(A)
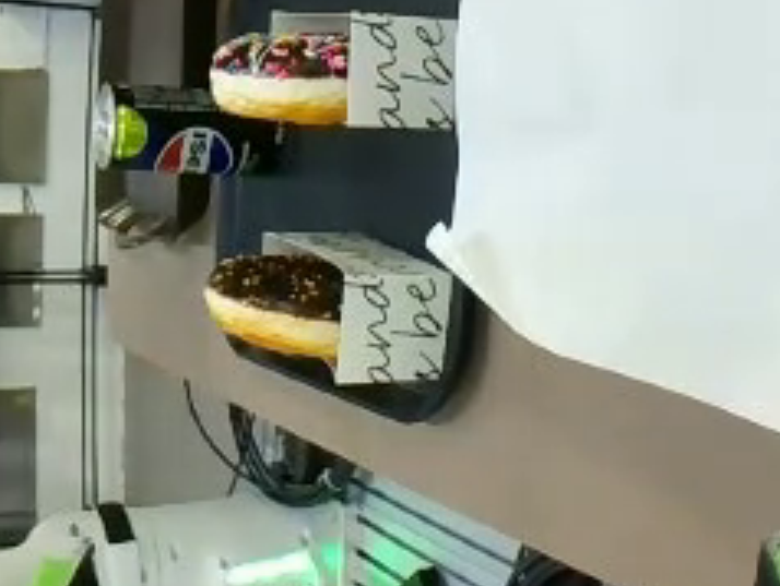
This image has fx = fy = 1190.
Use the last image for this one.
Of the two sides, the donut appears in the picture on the left.
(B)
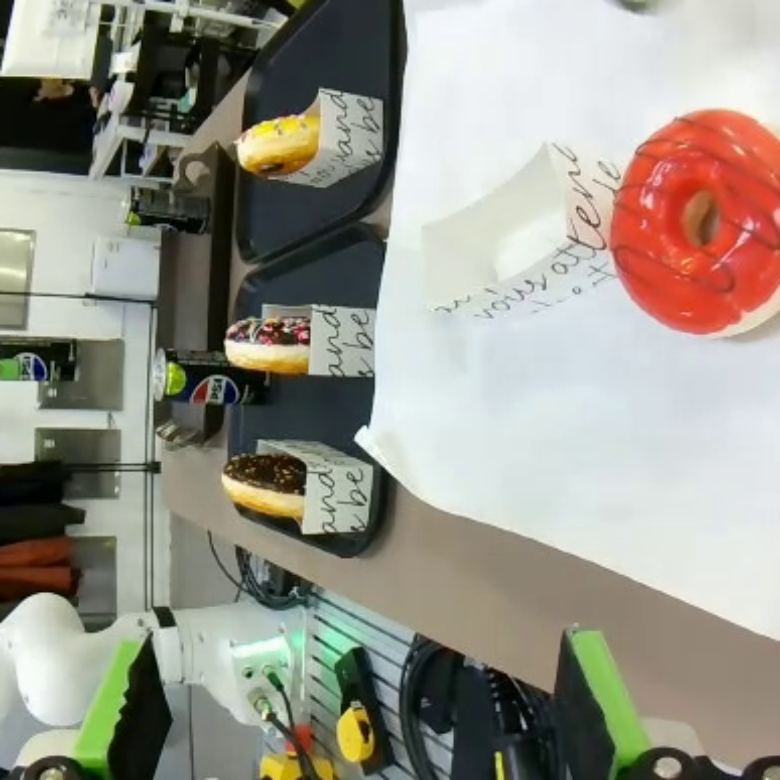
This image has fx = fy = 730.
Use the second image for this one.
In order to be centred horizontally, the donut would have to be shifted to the left.
